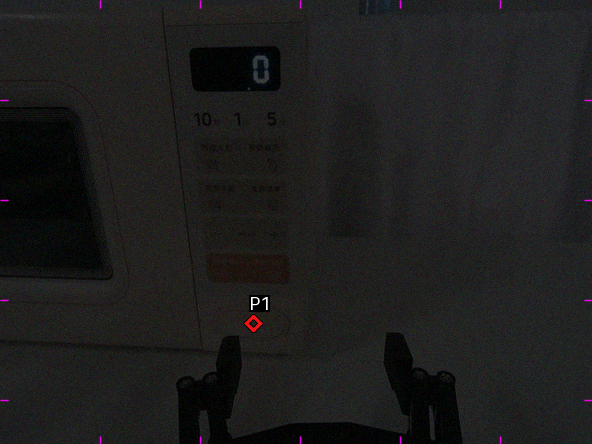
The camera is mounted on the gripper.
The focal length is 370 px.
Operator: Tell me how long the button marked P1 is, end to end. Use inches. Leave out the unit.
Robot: 2.3
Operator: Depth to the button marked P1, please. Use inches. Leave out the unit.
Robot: 10.9
